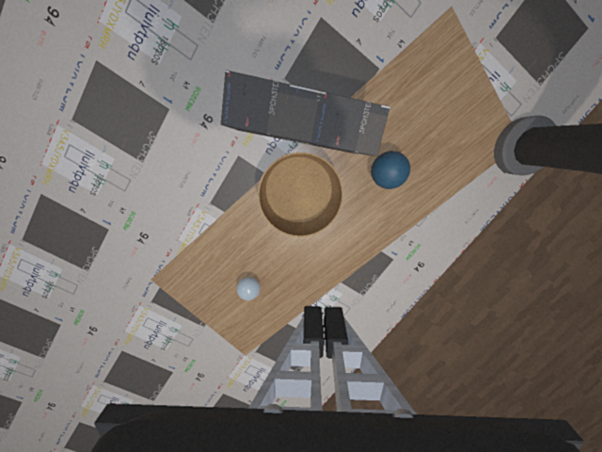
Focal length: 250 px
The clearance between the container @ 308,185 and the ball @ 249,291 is 108 mm.
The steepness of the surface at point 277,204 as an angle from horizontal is 0 degrees.
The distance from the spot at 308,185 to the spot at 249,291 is 199 mm.
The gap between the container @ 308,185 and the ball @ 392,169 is 52 mm.
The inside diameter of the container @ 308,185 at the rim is 118 mm.
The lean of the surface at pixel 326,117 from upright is 90 degrees.
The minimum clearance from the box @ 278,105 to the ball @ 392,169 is 27 mm.
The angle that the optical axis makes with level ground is 72 degrees.
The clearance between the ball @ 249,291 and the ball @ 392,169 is 253 mm.
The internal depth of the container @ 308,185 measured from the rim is 49 mm.
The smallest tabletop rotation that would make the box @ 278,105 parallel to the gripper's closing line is 9 degrees.
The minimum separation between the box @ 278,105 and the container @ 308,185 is 11 mm.
